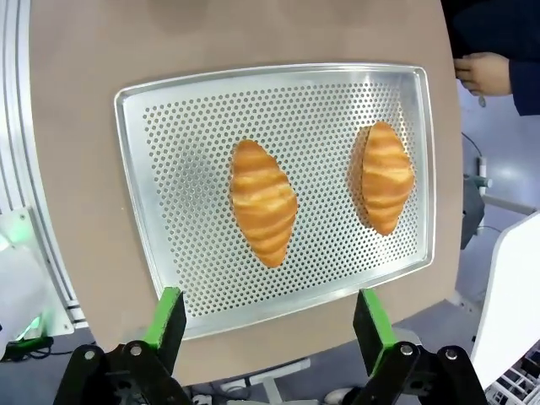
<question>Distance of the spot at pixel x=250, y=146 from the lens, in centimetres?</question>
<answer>It's about 31.8 centimetres away.</answer>
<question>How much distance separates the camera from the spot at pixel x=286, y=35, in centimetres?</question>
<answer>Maybe 32.3 centimetres.</answer>
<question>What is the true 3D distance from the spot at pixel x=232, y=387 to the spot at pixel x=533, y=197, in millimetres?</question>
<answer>Roughly 2669 millimetres.</answer>
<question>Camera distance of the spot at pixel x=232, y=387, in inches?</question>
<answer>I'd estimate 55.3 inches.</answer>
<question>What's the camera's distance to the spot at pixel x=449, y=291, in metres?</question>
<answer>Depth: 0.493 metres.</answer>
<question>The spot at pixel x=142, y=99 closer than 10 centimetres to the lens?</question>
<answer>no</answer>
